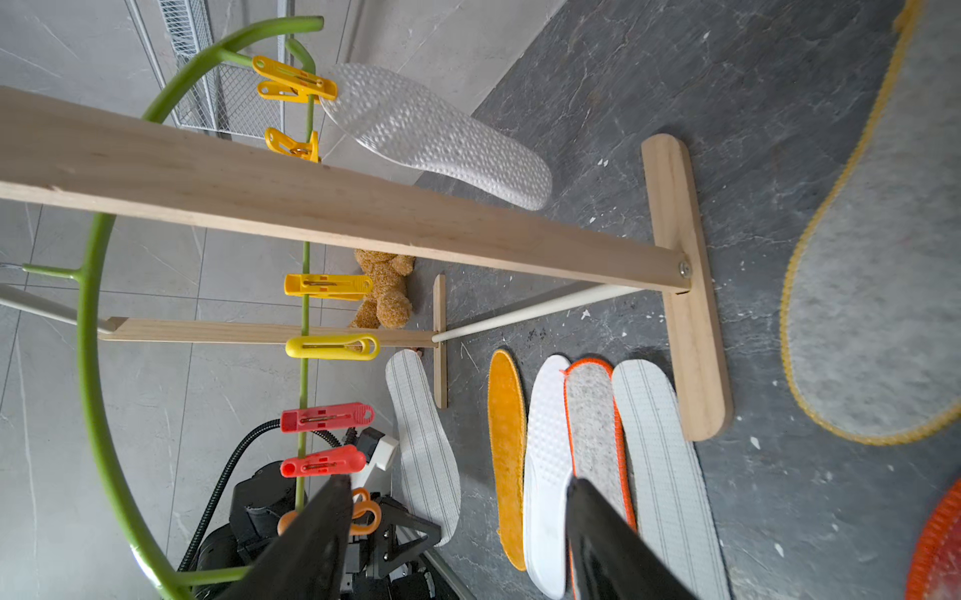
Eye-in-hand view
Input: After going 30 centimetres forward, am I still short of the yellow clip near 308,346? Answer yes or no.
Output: no
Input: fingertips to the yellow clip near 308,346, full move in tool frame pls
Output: The gripper should go 10.2 centimetres to the left, 3.6 centimetres down and 12.1 centimetres forward.
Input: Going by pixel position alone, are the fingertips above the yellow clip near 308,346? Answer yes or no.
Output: No.
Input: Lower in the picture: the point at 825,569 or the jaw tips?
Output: In the picture, the point at 825,569 appears lower than the jaw tips.
